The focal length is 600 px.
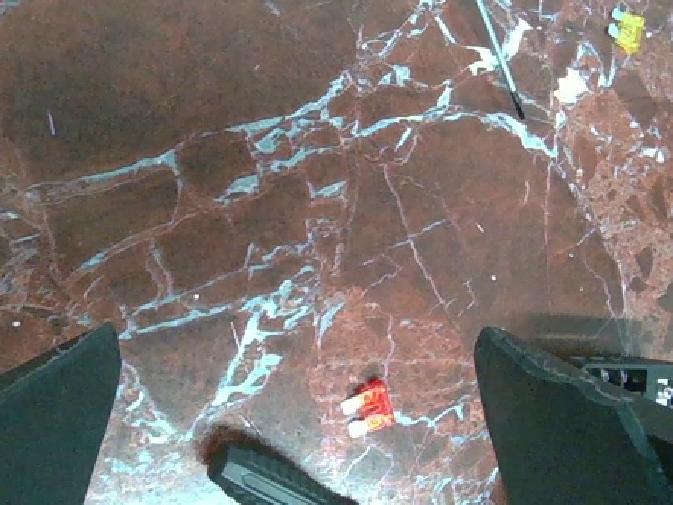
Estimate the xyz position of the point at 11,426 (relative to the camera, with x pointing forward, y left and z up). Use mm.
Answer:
(91, 52, -28)

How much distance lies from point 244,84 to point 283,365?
0.105m

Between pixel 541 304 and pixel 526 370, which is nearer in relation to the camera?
pixel 526 370

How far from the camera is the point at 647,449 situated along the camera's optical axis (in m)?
0.078

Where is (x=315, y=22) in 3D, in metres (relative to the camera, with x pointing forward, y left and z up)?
(0.231, 0.008, 0.089)

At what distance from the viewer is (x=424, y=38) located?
0.254m

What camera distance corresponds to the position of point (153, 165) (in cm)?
20.2

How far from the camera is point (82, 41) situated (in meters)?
0.192

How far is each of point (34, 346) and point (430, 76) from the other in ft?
0.608

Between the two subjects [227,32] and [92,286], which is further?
[227,32]

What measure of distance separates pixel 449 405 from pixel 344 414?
0.166 feet

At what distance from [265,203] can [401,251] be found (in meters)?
0.062

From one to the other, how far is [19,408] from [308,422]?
0.145 metres

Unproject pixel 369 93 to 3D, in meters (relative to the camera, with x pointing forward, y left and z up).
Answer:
(0.241, -0.013, 0.064)

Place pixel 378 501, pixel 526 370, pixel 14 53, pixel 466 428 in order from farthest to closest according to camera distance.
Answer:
pixel 466 428 > pixel 378 501 > pixel 14 53 > pixel 526 370

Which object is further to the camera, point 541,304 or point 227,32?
point 541,304

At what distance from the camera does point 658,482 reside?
0.075 m

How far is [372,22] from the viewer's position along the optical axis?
0.242 meters

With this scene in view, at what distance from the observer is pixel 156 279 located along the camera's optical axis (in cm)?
20.1

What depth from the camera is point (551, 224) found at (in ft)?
0.936

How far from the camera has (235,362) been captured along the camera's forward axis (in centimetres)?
21.4

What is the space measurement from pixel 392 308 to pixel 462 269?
3.9cm

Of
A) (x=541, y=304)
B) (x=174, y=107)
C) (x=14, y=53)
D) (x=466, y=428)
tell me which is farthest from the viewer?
(x=541, y=304)
